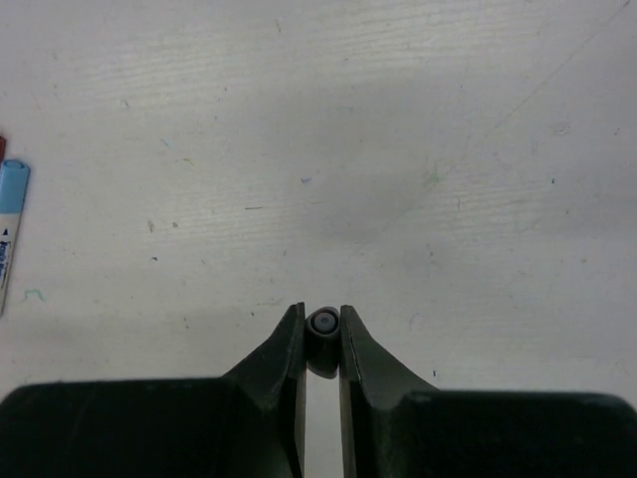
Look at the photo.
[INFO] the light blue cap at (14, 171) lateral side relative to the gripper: left
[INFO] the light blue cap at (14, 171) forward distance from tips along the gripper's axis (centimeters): 8
